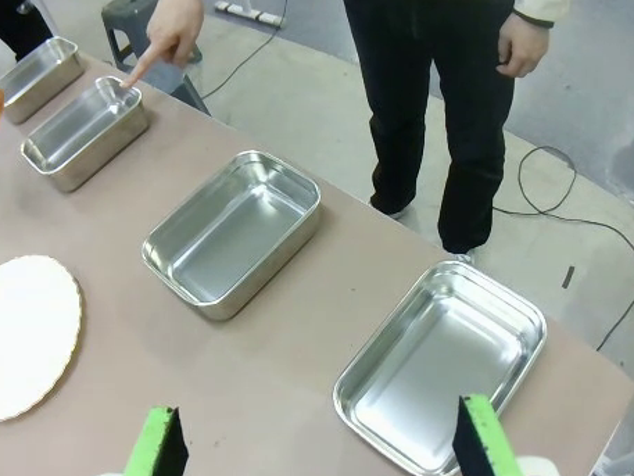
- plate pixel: <11, 337>
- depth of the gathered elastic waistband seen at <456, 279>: not found
